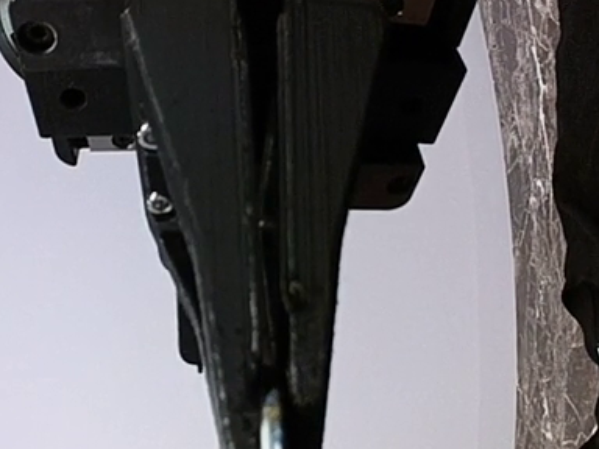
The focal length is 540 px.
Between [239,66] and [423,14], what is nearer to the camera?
[239,66]

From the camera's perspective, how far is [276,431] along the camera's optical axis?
0.07 metres

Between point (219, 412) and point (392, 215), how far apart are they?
60.2cm

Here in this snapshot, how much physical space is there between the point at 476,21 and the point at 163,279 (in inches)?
22.50

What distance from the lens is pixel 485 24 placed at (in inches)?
26.38

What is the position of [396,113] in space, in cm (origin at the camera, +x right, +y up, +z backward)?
(2.4, 2.8, -13.0)

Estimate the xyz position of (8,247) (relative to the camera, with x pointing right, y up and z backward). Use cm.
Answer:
(-40.5, -3.1, -67.1)

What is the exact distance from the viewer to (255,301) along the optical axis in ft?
0.24

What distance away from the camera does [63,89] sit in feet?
0.34

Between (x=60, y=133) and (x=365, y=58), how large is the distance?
7.1 cm

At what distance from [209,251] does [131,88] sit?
0.03 meters

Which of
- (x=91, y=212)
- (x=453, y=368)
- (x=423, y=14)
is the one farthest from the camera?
(x=91, y=212)

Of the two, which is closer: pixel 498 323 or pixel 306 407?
pixel 306 407

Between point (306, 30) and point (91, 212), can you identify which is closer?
point (306, 30)

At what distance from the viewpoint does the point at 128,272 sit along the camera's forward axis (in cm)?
65.3

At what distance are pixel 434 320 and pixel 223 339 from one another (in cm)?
58.1

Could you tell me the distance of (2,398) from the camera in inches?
24.13

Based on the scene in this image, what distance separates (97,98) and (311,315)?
6.6 cm

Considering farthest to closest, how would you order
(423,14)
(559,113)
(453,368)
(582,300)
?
(453,368) > (559,113) > (582,300) > (423,14)

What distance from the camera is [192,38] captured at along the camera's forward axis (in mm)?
80

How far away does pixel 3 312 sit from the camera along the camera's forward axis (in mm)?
645

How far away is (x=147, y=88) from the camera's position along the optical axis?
0.254 ft

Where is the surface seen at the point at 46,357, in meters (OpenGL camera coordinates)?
(-0.328, -0.174, -0.628)
